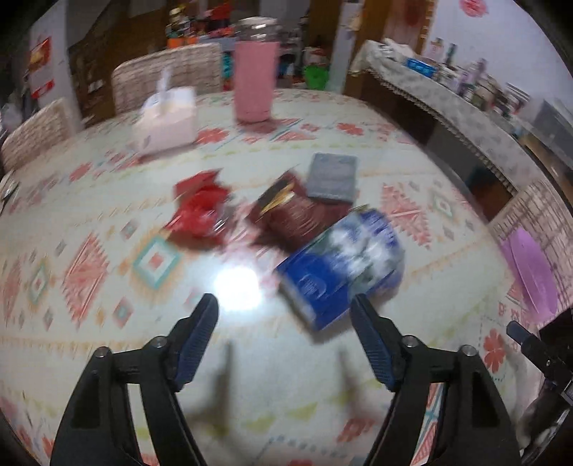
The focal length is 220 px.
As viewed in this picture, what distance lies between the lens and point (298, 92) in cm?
47.0

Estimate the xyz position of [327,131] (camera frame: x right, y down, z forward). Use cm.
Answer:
(7.3, -18.5, 34.3)

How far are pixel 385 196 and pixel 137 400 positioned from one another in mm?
333

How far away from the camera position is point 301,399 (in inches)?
4.88

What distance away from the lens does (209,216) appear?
18.8 cm

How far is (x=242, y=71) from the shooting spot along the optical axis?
25.9cm

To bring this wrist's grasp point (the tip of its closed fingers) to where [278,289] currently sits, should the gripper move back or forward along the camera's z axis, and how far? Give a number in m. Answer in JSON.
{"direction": "forward", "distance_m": 0.043}

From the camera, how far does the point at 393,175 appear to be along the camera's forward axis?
11.37 inches

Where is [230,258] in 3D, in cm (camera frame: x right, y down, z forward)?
(-4.7, 1.7, 18.5)

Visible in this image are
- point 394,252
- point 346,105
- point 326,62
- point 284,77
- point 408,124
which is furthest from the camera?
point 284,77

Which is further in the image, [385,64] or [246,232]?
[385,64]

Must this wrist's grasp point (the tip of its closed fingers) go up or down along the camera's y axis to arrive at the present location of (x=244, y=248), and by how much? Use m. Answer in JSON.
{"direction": "up", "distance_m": 0.026}

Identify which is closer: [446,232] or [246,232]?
[246,232]

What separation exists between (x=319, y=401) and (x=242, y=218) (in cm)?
17.4

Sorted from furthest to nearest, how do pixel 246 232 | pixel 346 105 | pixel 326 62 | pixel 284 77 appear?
pixel 284 77, pixel 326 62, pixel 346 105, pixel 246 232

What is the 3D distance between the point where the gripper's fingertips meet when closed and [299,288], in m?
0.022

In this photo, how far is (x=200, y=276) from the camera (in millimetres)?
172

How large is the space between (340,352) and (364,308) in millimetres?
68

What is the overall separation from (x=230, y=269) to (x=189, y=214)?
6.3 centimetres

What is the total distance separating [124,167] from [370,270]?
1.105ft

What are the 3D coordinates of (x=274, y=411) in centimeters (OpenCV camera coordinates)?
(-0.8, 11.9, 11.7)

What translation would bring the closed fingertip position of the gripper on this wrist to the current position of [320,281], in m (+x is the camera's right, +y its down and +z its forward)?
(0.024, -0.005, 0.016)

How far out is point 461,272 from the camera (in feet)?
0.657

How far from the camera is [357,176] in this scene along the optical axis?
0.274 meters

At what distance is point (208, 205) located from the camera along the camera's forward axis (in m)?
0.192

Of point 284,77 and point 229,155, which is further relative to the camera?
point 284,77

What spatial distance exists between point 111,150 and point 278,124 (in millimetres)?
305
